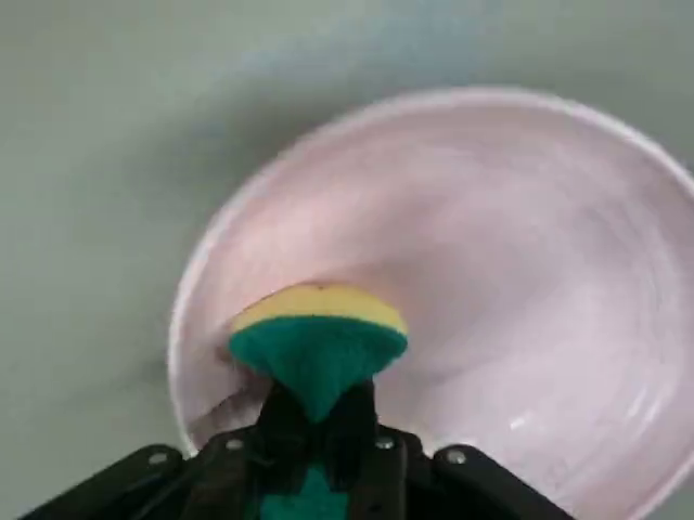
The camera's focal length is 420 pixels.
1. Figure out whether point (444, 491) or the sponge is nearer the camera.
Point (444, 491)
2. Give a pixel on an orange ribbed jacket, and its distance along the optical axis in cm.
The camera can't see the orange ribbed jacket from here.
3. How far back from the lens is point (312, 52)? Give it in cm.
13.5 centimeters
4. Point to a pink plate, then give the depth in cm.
(521, 282), 15.6 centimeters
